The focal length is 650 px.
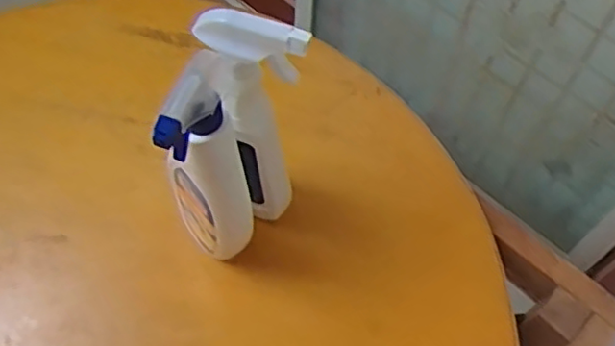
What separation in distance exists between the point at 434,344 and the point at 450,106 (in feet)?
2.985

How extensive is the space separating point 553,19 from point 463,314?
652 mm

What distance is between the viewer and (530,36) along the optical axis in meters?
1.159

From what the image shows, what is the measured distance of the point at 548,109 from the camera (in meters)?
1.252

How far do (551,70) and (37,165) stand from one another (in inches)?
34.50

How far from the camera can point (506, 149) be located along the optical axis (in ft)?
4.637

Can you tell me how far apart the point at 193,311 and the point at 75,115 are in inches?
12.30

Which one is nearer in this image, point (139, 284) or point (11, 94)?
point (139, 284)

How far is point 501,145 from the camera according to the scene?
1426mm

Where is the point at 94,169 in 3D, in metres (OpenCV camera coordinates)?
(-0.245, -0.004, 0.754)

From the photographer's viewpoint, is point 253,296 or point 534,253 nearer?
point 253,296

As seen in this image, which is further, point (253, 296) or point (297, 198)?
point (297, 198)

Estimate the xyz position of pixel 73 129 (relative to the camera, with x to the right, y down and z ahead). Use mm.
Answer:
(-285, -53, 799)

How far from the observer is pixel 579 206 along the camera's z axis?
1.330m

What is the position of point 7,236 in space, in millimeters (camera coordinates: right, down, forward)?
(-322, 69, 704)

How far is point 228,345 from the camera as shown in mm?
634

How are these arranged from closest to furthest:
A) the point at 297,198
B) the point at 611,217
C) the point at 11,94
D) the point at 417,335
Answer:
the point at 417,335
the point at 297,198
the point at 11,94
the point at 611,217

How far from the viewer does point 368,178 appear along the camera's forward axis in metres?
0.765

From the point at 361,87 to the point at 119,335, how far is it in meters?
0.404

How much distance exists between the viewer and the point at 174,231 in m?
0.694

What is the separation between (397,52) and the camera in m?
1.412

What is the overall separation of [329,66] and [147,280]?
348 mm

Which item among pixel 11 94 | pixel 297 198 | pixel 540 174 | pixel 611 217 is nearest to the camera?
pixel 297 198
